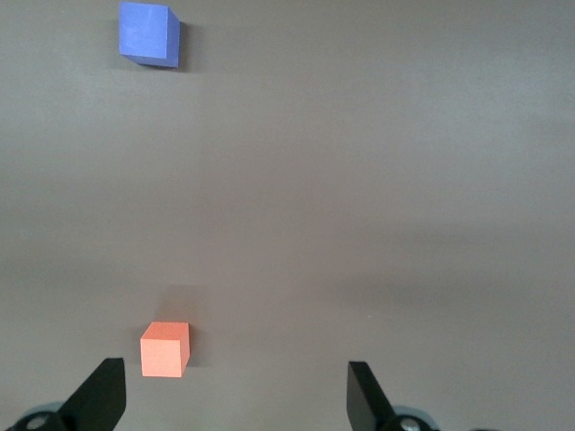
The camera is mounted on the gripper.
The remaining forward travel before the fingers are even with the blue block located at x=148, y=25 is 329 mm.
To line up with the blue block located at x=148, y=25, the gripper must shift left.
